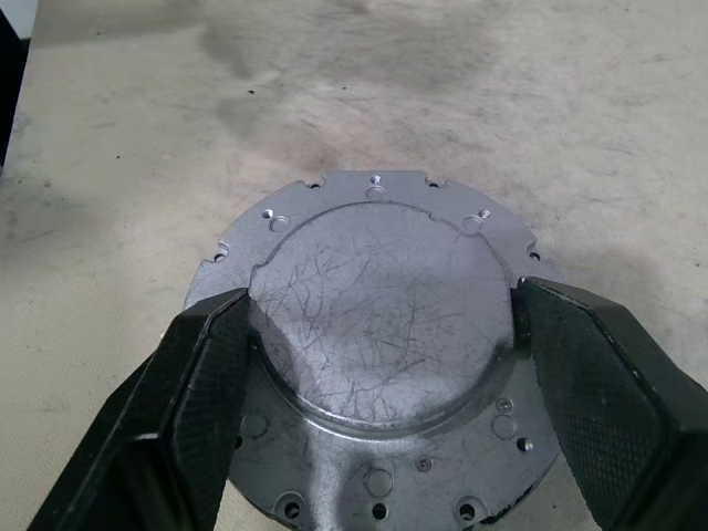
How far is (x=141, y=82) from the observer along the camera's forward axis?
0.669 ft

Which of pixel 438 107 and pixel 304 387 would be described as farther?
pixel 438 107

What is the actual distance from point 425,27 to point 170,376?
0.22 m

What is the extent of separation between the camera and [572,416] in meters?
0.08

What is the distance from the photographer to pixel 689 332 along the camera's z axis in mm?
131

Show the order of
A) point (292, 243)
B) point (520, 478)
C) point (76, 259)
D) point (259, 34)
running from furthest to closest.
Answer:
1. point (259, 34)
2. point (76, 259)
3. point (292, 243)
4. point (520, 478)

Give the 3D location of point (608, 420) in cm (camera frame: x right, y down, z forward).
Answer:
(4.0, 2.4, 6.6)

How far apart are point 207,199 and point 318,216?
7.3 centimetres

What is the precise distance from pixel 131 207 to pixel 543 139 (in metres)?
0.16

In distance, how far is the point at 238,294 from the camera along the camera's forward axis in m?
0.10

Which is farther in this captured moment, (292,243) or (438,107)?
(438,107)

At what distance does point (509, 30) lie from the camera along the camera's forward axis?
0.21m

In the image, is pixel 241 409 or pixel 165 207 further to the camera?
pixel 165 207

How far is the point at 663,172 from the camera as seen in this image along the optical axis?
0.16 meters

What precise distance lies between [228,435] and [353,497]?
26 mm

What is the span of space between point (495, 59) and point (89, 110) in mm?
188

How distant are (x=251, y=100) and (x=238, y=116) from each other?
1.2 cm

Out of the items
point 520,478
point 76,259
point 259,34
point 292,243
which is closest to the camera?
point 520,478

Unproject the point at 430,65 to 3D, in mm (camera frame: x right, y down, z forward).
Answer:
(38, -94, 202)

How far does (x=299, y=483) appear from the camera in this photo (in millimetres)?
82

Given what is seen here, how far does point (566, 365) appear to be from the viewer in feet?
0.26

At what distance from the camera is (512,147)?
173 millimetres

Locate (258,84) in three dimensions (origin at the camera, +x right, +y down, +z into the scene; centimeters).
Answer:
(-4.2, -8.4, 20.1)
